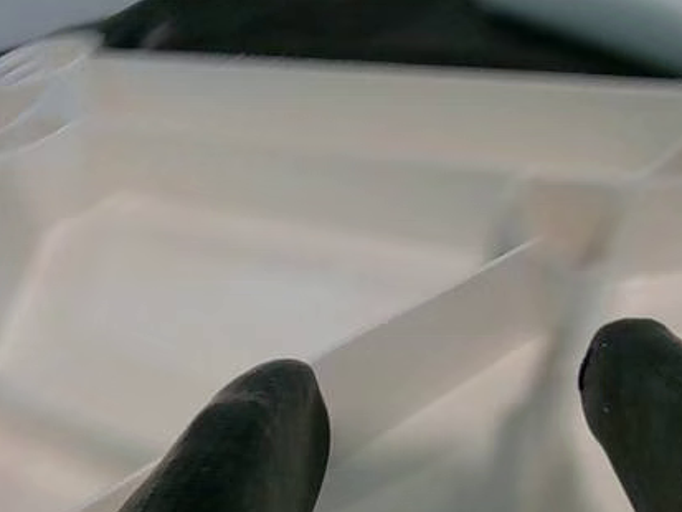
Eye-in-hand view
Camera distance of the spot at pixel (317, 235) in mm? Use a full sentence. The depth of the spot at pixel (317, 235) is 218 millimeters.
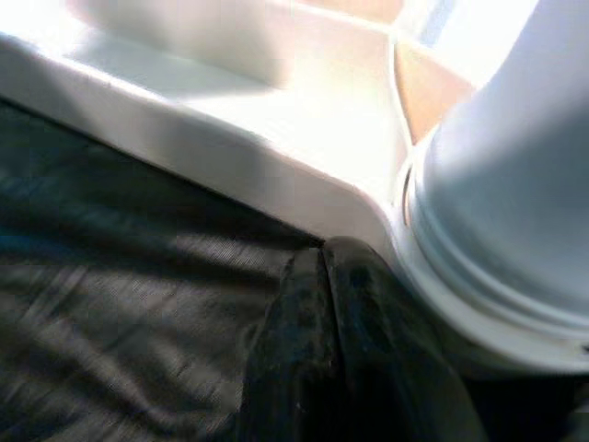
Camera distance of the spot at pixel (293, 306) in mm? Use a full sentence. The depth of the spot at pixel (293, 306) is 65 millimeters.
